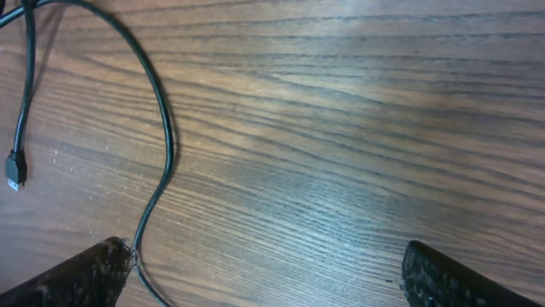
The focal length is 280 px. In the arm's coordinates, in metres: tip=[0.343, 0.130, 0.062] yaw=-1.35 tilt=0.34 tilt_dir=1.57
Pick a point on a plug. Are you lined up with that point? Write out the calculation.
Plug: at (15, 161)
Going straight down, the gripper lands at: (311, 172)
Error right in the image ≈ -0.276 m
Error up in the image ≈ -0.030 m (measured in the arm's xy plane; from this camera angle, the point appears above the landing spot)
Image right, in the arm's axes = (cos(yaw), sin(yaw)) = (cos(-1.35), sin(-1.35)) = (0.219, -0.976)
Image up, in the arm's axes = (-sin(yaw), cos(yaw)) = (0.976, 0.219)
Move = error right * image right + error up * image up = -0.276 * (0.219, -0.976) + (-0.030) * (0.976, 0.219) = (-0.090, 0.263) m
Target = tip + move = (0.343, 0.130) + (-0.090, 0.263) = (0.253, 0.393) m
Distance to move = sqrt((-0.090)^2 + 0.263^2) = 0.278 m
Lined up (within 0.02 m)? 0.278 >= 0.02, so no
